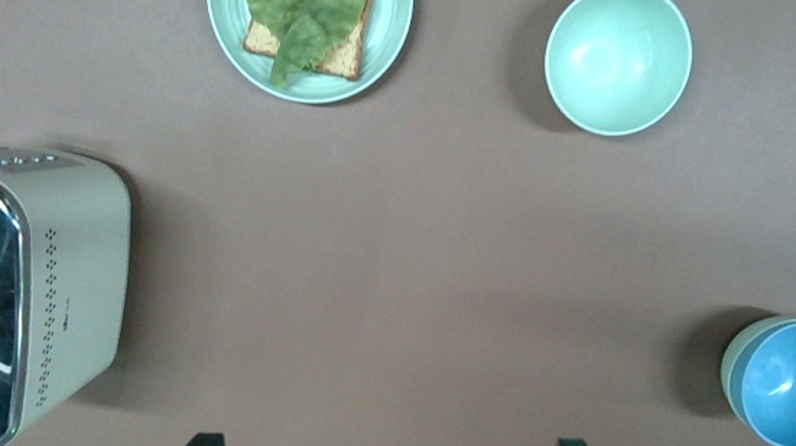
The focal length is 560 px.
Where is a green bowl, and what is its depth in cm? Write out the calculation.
Pixel: (619, 48)
Endpoints: (545, 58), (691, 58)
Apparent span = 691 - 545 = 146 px
True span ~ 13.4 cm
Distance from the camera = focal length * true span / apparent span = 560 * 13.4 / 146 = 51.4 cm
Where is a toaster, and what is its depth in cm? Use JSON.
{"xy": [44, 214], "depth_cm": 46.2}
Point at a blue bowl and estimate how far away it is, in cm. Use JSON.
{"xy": [792, 381], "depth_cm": 61.8}
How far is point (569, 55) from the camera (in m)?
0.55
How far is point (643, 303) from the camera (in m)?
0.62
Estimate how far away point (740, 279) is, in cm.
61.4
